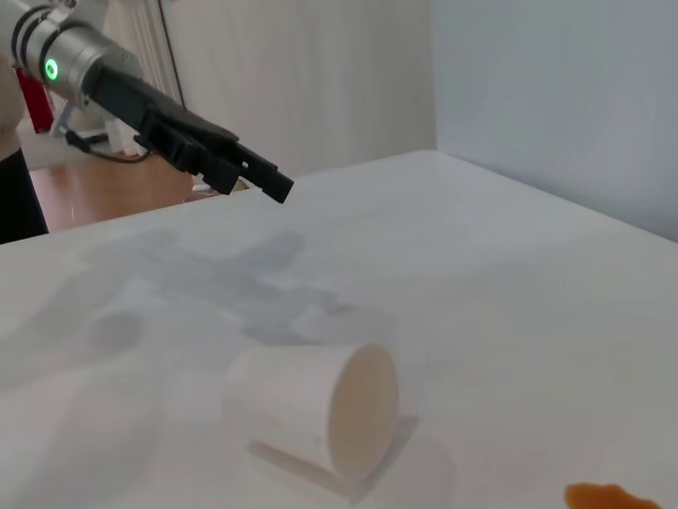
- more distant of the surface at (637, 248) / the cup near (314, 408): The surface at (637, 248).
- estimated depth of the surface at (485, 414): 388 millimeters.
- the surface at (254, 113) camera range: 2207 millimeters.
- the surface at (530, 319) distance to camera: 480 millimeters.
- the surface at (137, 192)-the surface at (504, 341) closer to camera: The surface at (504, 341).
